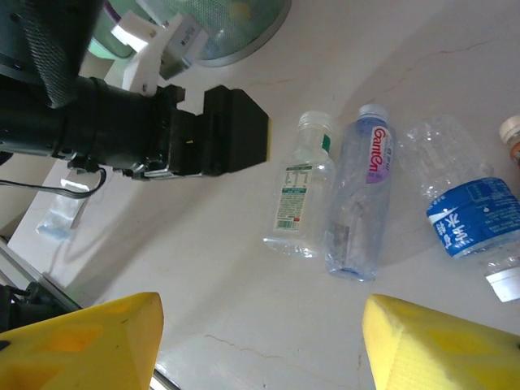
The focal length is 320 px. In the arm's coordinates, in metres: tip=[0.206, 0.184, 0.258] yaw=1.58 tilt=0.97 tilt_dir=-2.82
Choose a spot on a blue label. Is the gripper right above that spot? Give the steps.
Blue label: at (477, 211)
Spot straight below the gripper: (371, 332)
Offset right in the image ≈ 0.097 m
Offset up in the image ≈ 0.082 m
Image right, in the arm's axes = (cos(yaw), sin(yaw)) = (cos(1.58), sin(1.58)) = (-0.009, 1.000)
Image up, in the arm's axes = (-sin(yaw), cos(yaw)) = (-1.000, -0.009)
Move = offset right * image right + offset up * image up = 0.097 * (-0.009, 1.000) + 0.082 * (-1.000, -0.009) = (-0.083, 0.096) m
New position = tip + move = (0.206, 0.184) + (-0.083, 0.096) = (0.123, 0.280) m
Length of the move = sqrt((-0.083)^2 + 0.096^2) = 0.127 m
Lined up (within 0.02 m)? 0.127 >= 0.02, so no
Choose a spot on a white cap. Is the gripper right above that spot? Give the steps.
White cap: at (369, 110)
Spot straight below the gripper: (371, 332)
Offset right in the image ≈ 0.033 m
Offset up in the image ≈ 0.215 m
Image right, in the arm's axes = (cos(yaw), sin(yaw)) = (cos(1.58), sin(1.58)) = (-0.009, 1.000)
Image up, in the arm's axes = (-sin(yaw), cos(yaw)) = (-1.000, -0.009)
Move = offset right * image right + offset up * image up = 0.033 * (-0.009, 1.000) + 0.215 * (-1.000, -0.009) = (-0.215, 0.031) m
New position = tip + move = (0.206, 0.184) + (-0.215, 0.031) = (-0.009, 0.215) m
Length of the move = sqrt((-0.215)^2 + 0.031^2) = 0.217 m
Lined up (within 0.02 m)? 0.217 >= 0.02, so no
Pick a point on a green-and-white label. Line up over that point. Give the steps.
Green-and-white label: at (296, 180)
Spot straight below the gripper: (371, 332)
Offset right in the image ≈ -0.047 m
Offset up in the image ≈ 0.140 m
Image right, in the arm's axes = (cos(yaw), sin(yaw)) = (cos(1.58), sin(1.58)) = (-0.009, 1.000)
Image up, in the arm's axes = (-sin(yaw), cos(yaw)) = (-1.000, -0.009)
Move = offset right * image right + offset up * image up = -0.047 * (-0.009, 1.000) + 0.140 * (-1.000, -0.009) = (-0.140, -0.048) m
New position = tip + move = (0.206, 0.184) + (-0.140, -0.048) = (0.066, 0.136) m
Length of the move = sqrt((-0.140)^2 + (-0.048)^2) = 0.148 m
Lined up to begin with (within 0.02 m)? 0.148 >= 0.02, so no
